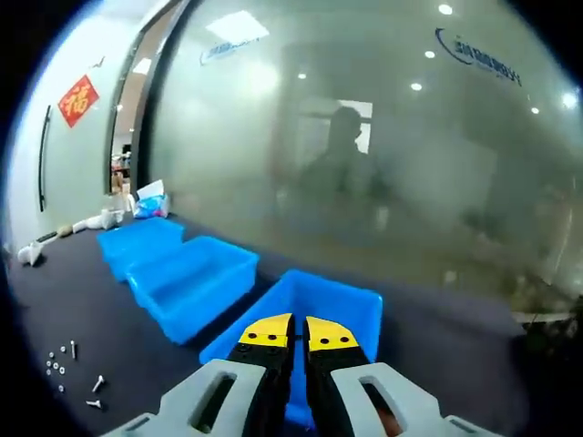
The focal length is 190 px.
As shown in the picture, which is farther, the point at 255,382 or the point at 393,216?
the point at 393,216

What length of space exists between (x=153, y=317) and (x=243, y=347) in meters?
0.194

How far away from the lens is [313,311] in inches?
8.82

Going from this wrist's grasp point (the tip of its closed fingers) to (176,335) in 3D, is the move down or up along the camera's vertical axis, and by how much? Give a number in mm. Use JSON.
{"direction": "down", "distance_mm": 59}

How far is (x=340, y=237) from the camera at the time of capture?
0.364 metres

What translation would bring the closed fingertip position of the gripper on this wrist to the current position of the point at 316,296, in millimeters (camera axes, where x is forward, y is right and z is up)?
(96, 8, -32)

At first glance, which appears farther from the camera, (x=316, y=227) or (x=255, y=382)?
(x=316, y=227)

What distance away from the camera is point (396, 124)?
27.0 cm

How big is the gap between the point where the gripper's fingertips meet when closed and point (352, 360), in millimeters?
68

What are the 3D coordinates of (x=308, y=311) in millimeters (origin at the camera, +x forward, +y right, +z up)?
(226, 10, -109)

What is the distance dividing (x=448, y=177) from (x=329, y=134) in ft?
0.754

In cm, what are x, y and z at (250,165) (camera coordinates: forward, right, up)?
(40.1, -11.1, 13.1)

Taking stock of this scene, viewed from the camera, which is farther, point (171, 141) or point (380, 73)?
point (171, 141)

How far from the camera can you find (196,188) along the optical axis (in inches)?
19.27

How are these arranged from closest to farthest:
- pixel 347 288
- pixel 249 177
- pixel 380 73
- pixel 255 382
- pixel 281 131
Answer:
pixel 255 382
pixel 347 288
pixel 380 73
pixel 281 131
pixel 249 177

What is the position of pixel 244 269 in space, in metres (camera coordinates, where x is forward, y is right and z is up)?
(0.237, -0.072, -0.057)

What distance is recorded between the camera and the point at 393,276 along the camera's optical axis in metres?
0.338

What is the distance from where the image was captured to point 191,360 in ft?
0.442

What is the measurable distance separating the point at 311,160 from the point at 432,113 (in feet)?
0.813

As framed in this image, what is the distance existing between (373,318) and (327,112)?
0.335 metres

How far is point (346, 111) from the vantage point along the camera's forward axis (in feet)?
0.976

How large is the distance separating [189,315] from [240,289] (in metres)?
0.092

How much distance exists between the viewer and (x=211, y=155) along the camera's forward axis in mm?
439

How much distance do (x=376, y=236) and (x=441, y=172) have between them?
17.0 centimetres

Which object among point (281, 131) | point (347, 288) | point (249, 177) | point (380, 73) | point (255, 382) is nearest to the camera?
point (255, 382)

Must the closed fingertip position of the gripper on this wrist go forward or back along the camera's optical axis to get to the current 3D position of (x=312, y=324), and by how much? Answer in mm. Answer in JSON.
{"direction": "back", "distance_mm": 33}

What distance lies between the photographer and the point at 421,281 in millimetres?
319
